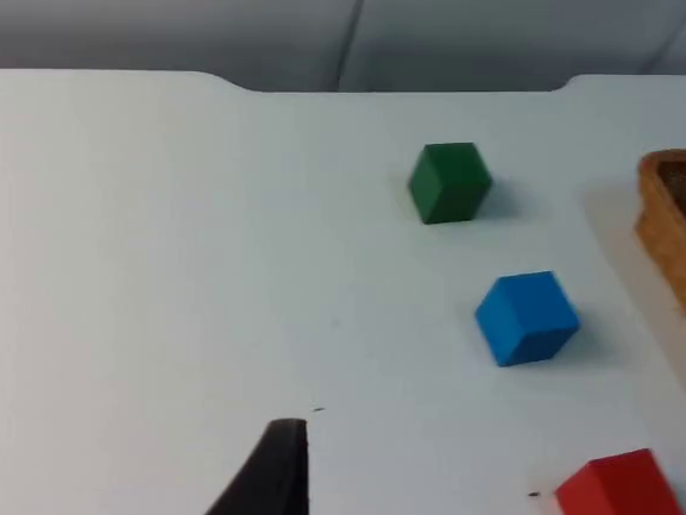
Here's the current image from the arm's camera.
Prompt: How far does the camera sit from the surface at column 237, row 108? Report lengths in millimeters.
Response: 677 millimeters, roughly.

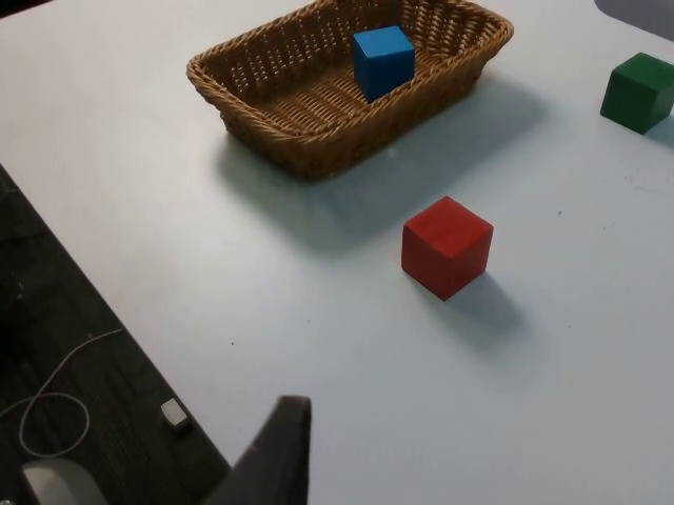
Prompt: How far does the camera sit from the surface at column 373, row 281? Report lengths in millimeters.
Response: 513 millimeters, roughly.

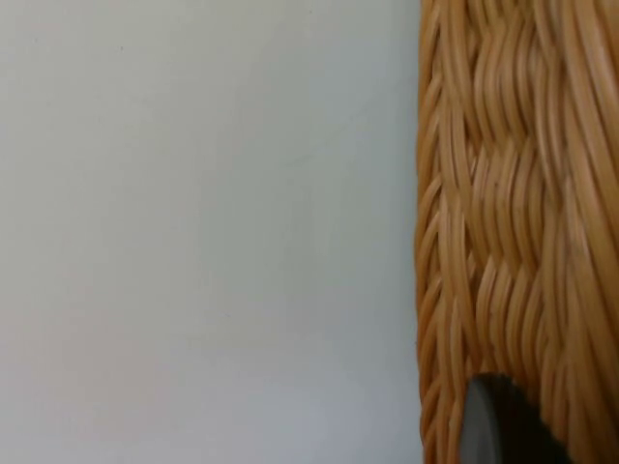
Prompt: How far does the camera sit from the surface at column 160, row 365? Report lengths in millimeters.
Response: 234 millimeters, roughly.

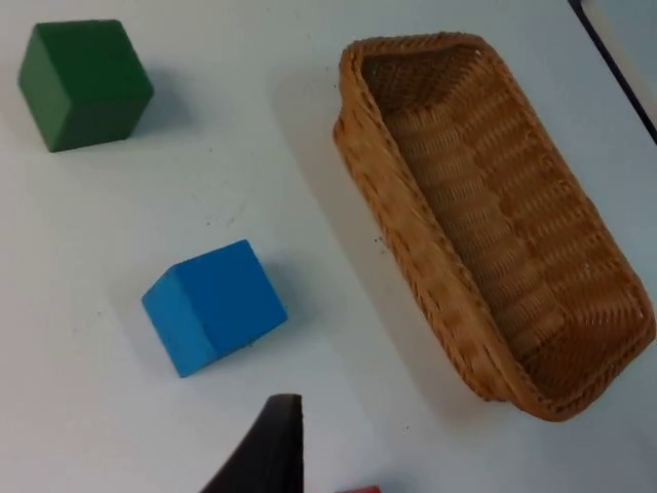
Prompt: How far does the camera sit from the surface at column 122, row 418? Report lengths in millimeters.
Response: 325 millimeters, roughly.

